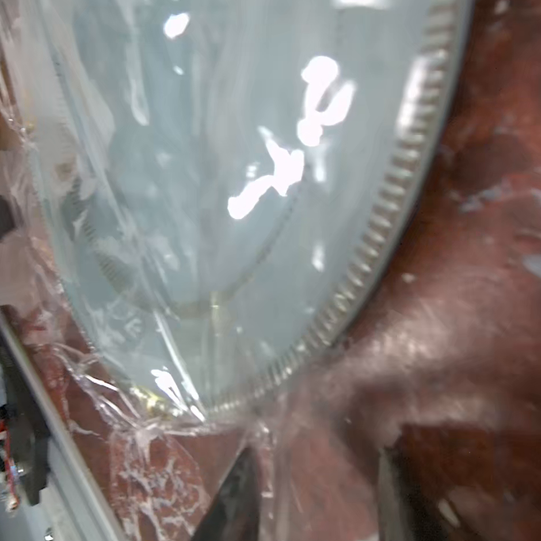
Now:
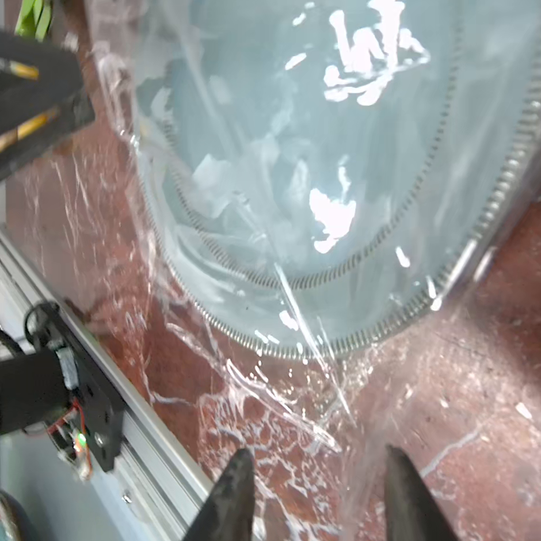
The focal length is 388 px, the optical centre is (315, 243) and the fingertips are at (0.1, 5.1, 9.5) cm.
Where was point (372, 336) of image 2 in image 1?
[264, 387]
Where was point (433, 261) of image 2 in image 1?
[323, 287]
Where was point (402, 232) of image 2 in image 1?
[286, 251]
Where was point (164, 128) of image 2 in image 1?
[59, 125]
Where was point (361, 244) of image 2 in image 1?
[243, 265]
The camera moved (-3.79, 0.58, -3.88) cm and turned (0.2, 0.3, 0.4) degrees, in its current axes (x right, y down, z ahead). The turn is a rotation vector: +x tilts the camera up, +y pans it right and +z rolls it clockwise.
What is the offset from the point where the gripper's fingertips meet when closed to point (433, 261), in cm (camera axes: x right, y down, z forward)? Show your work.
In image 1: (323, 287)
Lens distortion: small
With the camera's turn undone = (323, 287) rotated by (-0.2, -0.3, -0.4) degrees = (321, 288)
Shift in x = 321 - 433 = -112 px
Pixels from centre = 321 - 315 = 6 px
Depth = (focal length · move right - pixels from centre · move ahead) / shift = (388 · (-3.79) - 6 · (-3.88)) / (-112) = (-1470.52 - (-23.28)) / (-112) = -1447.24 / (-112) = 12.9 cm
Right of the camera = (x - centre x) · depth / focal length = (433 - 315) · 12.9 / 388 = 3.9 cm
Down from the camera = (y - centre y) · depth / focal length = (261 - 243) · 12.9 / 388 = 0.6 cm
From the fingertips = (right, down, depth) - fingertips = (3.9, 0.6, 12.9) - (0.1, 5.1, 9.5) = (3.8, -4.5, 3.4) cm
Would the fingertips close on that exact spot? no
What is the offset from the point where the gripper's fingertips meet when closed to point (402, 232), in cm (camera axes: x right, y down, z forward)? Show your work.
In image 1: (286, 251)
Lens distortion: small
With the camera's turn undone = (286, 251) rotated by (-0.2, -0.3, -0.4) degrees = (284, 253)
Shift in x = 284 - 402 = -118 px
Pixels from centre = 284 - 315 = -31 px
Depth = (focal length · move right - pixels from centre · move ahead) / shift = (388 · (-3.79) - (-31) · (-3.88)) / (-118) = (-1470.52 - 120.28) / (-118) = -1590.8 / (-118) = 13.5 cm
Right of the camera = (x - centre x) · depth / focal length = (402 - 315) · 13.5 / 388 = 3.0 cm
Down from the camera = (y - centre y) · depth / focal length = (232 - 243) · 13.5 / 388 = -0.4 cm
From the fingertips = (right, down, depth) - fingertips = (3.0, -0.4, 13.5) - (0.1, 5.1, 9.5) = (2.9, -5.5, 4.0) cm
Would the fingertips close on that exact spot? no
